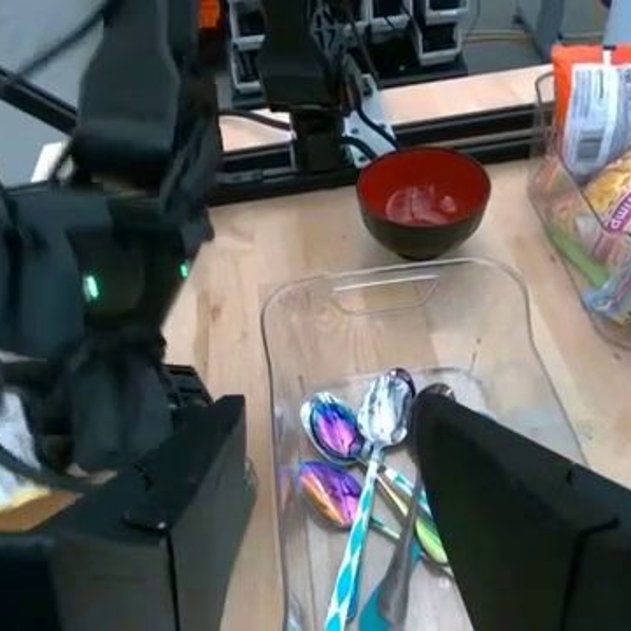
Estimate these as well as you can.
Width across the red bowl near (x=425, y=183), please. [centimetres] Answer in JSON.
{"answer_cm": 11.0}
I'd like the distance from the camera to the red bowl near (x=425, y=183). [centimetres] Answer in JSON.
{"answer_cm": 52.7}
